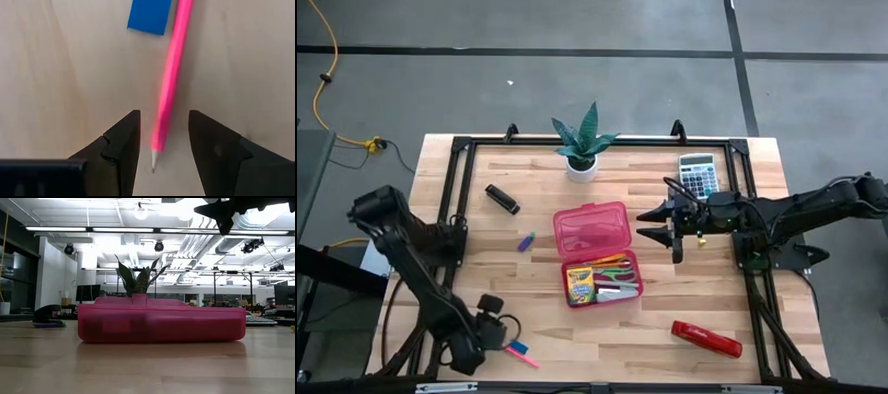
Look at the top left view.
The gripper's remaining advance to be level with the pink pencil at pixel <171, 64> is 2 cm.
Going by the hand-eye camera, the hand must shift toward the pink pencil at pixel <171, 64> up.
